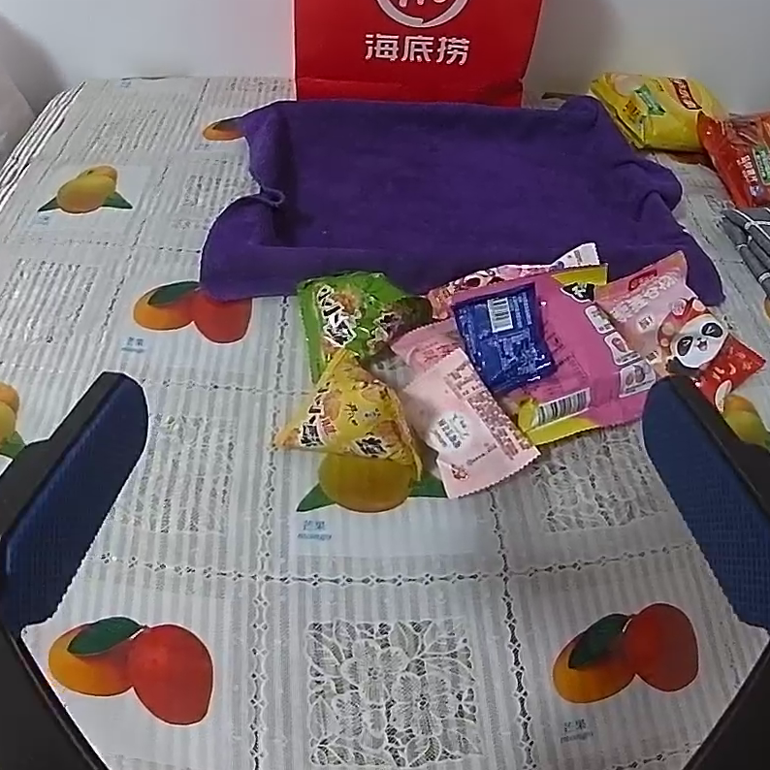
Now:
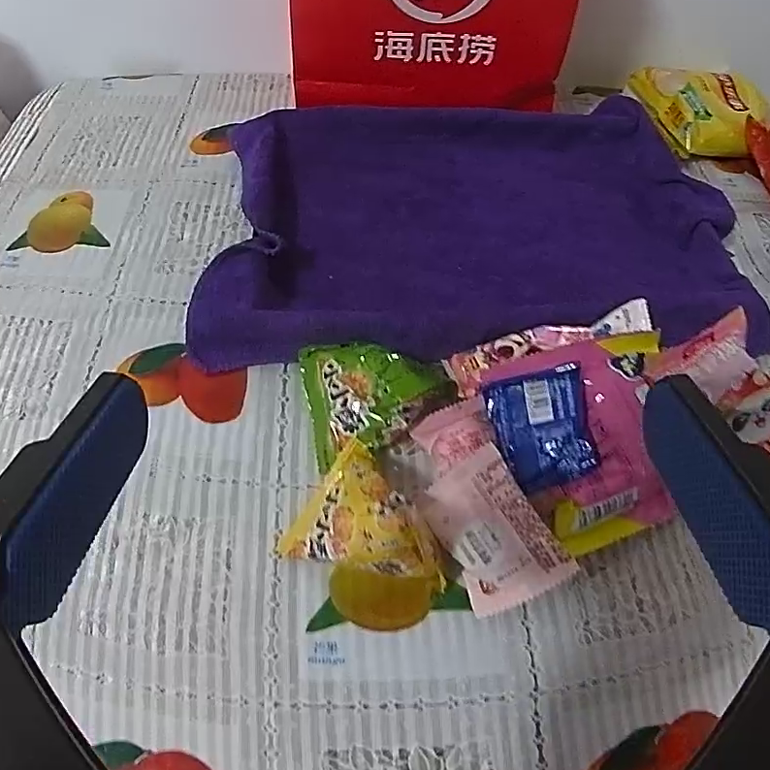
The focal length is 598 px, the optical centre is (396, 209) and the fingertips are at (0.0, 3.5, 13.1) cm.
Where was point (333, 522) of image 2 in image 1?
[323, 405]
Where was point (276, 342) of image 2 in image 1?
[278, 277]
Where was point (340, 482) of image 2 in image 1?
[331, 377]
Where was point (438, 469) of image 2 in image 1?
[415, 373]
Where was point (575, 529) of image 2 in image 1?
[535, 423]
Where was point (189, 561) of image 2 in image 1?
[195, 453]
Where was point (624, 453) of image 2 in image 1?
[576, 360]
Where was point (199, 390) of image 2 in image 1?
[209, 316]
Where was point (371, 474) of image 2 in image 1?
[357, 369]
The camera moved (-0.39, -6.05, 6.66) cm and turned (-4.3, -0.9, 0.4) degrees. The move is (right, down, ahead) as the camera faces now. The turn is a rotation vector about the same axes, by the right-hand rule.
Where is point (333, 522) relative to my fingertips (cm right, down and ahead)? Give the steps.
In image 1: (323, 405)
Lens distortion: too large to triangulate
Depth ≈ 24.1 cm
Right of the camera ≈ -2.8 cm
Down from the camera ≈ 14.1 cm
From the fingertips = (right, down, depth) − fingertips = (-2.8, 14.1, 24.1) − (0.0, 3.5, 13.1) = (-2.8, 10.6, 11.0) cm
Between the fingers? no
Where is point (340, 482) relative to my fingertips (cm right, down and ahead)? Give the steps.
In image 1: (331, 377)
Lens distortion: too large to triangulate
Depth ≈ 26.5 cm
Right of the camera ≈ -2.7 cm
Down from the camera ≈ 13.1 cm
From the fingertips = (right, down, depth) − fingertips = (-2.7, 13.1, 26.5) − (0.0, 3.5, 13.1) = (-2.7, 9.6, 13.4) cm
Between the fingers? no
